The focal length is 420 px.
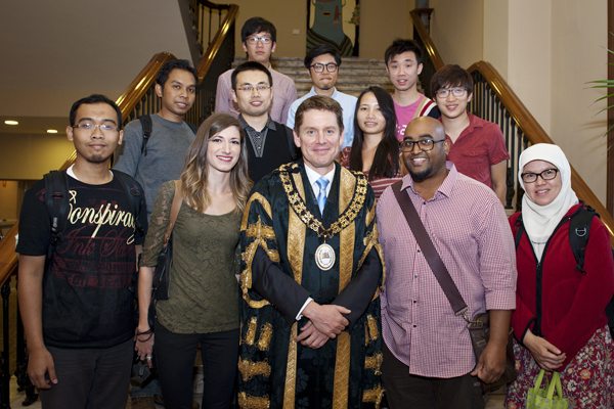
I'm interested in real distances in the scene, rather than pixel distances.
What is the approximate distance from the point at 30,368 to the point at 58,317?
0.71 ft

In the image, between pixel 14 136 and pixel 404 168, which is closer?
pixel 404 168

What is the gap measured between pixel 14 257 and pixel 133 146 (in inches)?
32.6

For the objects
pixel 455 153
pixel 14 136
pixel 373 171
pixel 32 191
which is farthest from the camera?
pixel 14 136

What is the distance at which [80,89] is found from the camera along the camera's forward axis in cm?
656

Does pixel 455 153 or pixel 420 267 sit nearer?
pixel 420 267

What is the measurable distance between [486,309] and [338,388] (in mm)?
732

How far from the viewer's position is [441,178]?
6.42 ft

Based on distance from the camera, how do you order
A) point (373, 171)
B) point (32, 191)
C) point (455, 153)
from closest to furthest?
1. point (32, 191)
2. point (373, 171)
3. point (455, 153)

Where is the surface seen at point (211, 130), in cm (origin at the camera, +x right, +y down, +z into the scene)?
(-45, -35, 197)

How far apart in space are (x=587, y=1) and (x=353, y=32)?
7134 millimetres

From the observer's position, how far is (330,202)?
1.80 meters

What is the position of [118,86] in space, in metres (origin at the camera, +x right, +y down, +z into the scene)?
(-2.90, -1.82, 6.46)

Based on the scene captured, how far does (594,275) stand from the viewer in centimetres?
182

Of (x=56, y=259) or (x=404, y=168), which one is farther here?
(x=404, y=168)

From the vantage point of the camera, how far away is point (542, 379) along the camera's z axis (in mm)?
1953

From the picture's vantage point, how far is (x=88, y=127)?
1.93m

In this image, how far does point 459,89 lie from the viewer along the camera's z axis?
2701 millimetres

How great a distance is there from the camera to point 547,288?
6.28 feet

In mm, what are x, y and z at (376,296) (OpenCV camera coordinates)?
(299, 397, 1822)

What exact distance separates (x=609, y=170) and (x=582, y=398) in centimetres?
241

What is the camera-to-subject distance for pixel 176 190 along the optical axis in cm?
194

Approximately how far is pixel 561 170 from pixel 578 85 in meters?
2.56
